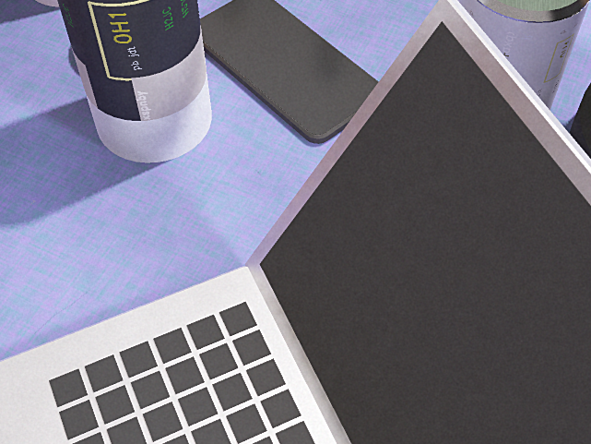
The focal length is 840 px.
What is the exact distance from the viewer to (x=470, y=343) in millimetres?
360

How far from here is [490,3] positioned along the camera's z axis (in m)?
0.465

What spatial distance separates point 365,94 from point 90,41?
7.41 inches

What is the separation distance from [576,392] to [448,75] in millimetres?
146

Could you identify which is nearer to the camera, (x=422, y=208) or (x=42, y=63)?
(x=422, y=208)

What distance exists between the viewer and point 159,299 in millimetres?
470

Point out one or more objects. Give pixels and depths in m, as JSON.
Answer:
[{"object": "phone", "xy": [286, 65], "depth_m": 0.577}]

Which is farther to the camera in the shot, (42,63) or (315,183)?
(42,63)

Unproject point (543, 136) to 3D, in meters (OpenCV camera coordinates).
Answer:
(0.100, -0.034, 0.336)

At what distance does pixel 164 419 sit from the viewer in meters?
0.428

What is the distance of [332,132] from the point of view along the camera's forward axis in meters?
0.544

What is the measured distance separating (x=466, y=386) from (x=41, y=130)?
33.4cm

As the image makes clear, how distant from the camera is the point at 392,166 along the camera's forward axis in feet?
1.303

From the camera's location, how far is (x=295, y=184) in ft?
1.736

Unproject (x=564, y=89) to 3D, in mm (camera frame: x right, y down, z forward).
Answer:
(185, -91, 575)

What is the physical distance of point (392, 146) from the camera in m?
0.398

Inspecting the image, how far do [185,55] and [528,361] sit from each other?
26.3 centimetres

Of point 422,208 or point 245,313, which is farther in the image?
point 245,313
